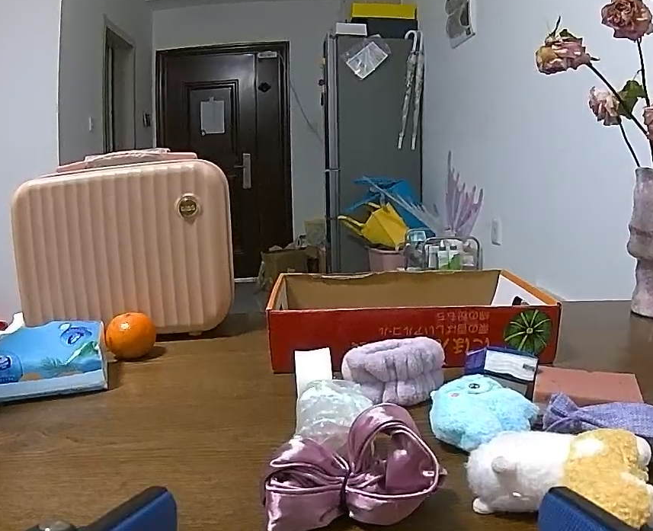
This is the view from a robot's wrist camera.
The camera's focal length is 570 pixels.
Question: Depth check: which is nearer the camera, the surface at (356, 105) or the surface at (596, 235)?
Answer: The surface at (596, 235) sits closer.

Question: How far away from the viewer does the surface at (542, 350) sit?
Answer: Estimated at 0.60 m.

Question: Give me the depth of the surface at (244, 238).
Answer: Estimated at 5.09 m.

